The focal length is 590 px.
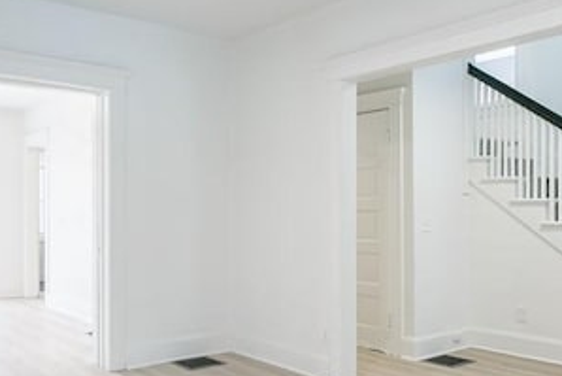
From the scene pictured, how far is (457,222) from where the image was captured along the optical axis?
5.63 meters

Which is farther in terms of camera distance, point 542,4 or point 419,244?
point 419,244

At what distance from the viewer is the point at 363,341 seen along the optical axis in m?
5.58

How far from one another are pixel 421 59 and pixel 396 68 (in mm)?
219

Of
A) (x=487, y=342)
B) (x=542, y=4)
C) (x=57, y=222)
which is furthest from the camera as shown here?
(x=57, y=222)

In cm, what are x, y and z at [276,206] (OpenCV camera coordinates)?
(-5, 16, 487)

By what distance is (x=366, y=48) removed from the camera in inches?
165

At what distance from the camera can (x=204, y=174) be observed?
202 inches

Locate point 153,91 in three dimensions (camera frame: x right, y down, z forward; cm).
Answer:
(-106, -79, 482)

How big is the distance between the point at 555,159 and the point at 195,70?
322cm

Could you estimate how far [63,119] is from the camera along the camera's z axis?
24.1 feet

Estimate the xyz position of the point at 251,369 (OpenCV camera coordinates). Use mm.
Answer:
(-238, 1428, 4606)

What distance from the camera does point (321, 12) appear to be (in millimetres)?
4545

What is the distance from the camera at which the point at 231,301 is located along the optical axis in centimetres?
521

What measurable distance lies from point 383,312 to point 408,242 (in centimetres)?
69

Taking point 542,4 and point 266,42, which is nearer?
point 542,4

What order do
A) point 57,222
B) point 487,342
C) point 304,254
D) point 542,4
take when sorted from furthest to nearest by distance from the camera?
point 57,222
point 487,342
point 304,254
point 542,4

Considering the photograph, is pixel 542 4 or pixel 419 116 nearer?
pixel 542 4

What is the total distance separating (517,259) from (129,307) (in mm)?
3375

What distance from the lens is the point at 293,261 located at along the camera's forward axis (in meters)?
4.71

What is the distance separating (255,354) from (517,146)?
300cm

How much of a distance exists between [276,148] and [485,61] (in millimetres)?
4295

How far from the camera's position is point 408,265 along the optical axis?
5.19 metres
